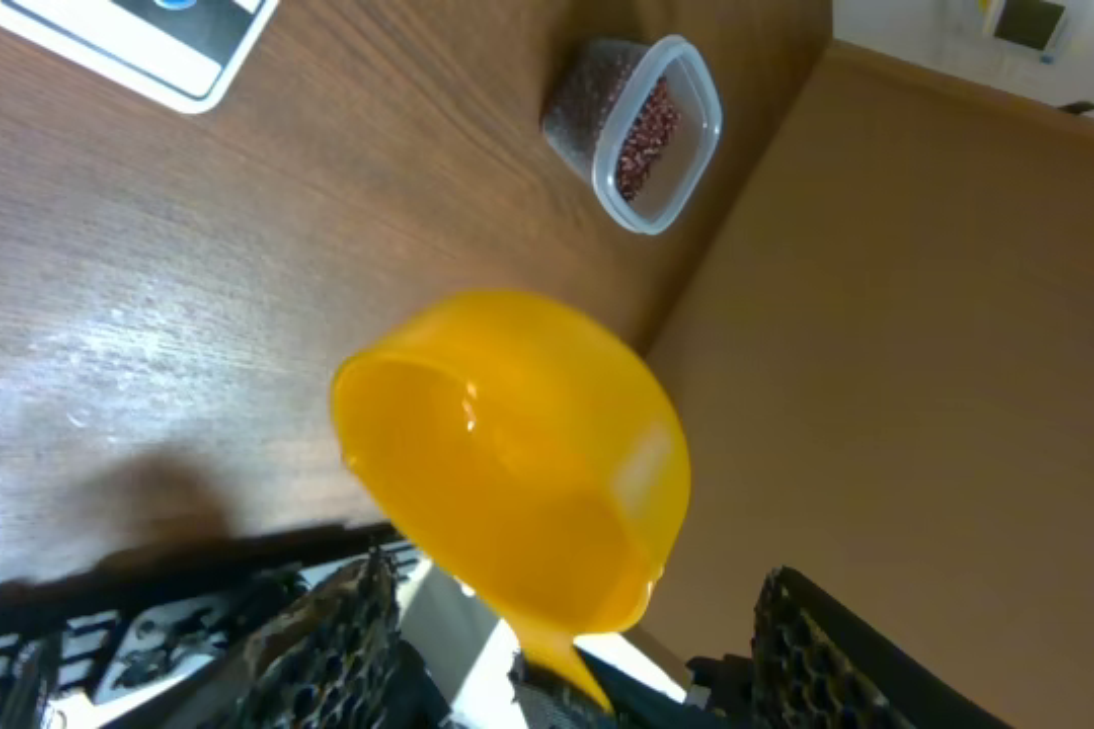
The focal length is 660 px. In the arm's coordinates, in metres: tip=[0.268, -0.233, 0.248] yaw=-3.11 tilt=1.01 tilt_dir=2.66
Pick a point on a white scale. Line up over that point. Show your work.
White scale: pixel (169, 47)
Spot straight below the gripper: left of the picture
Error right in the picture ≈ 0.076 m
Error up in the picture ≈ -0.017 m
Picture right, in the arm's axes = (cos(yaw), sin(yaw)) = (cos(-3.11), sin(-3.11)) = (-1.000, -0.032)
Picture up, in the arm's axes = (-sin(yaw), cos(yaw)) = (0.032, -1.000)
Move = error right × picture right + error up × picture up = 0.076 × (-1.000, -0.032) + (-0.017) × (0.032, -1.000) = (-0.077, 0.015) m
Goal = tip + move = (0.268, -0.233) + (-0.077, 0.015) = (0.191, -0.218) m
Length of the move = √((-0.077)² + 0.015²) = 0.078 m
Lined up before moving (within 0.02 m)? 0.078 ≥ 0.02, so no
